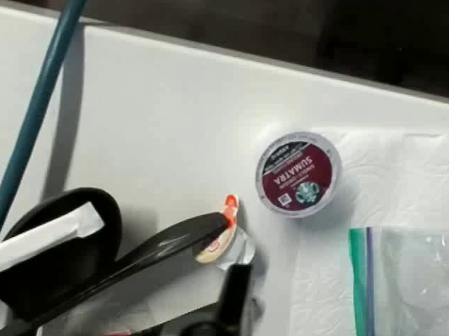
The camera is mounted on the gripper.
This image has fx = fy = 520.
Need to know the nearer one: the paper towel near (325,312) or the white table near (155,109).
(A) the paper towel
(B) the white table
(B) the white table

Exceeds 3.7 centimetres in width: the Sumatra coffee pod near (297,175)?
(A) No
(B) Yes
(B) Yes

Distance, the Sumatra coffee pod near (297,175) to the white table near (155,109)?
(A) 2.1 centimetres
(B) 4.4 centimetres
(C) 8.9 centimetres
(C) 8.9 centimetres

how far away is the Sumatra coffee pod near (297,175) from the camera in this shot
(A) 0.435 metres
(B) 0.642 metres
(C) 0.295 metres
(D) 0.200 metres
(C) 0.295 metres

